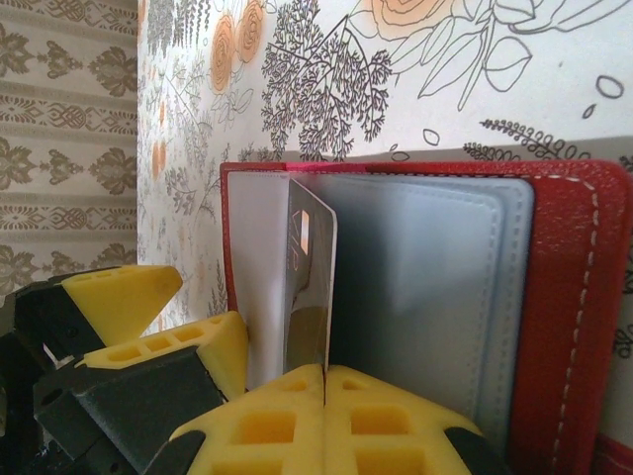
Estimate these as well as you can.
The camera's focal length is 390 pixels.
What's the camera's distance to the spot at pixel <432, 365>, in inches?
3.1 inches
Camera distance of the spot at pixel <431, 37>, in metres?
0.086 metres
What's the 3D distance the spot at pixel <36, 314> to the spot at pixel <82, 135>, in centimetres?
42.4 centimetres
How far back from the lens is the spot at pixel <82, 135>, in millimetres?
539 millimetres
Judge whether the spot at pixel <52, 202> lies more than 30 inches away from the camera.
no
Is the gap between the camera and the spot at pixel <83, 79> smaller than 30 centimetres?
no
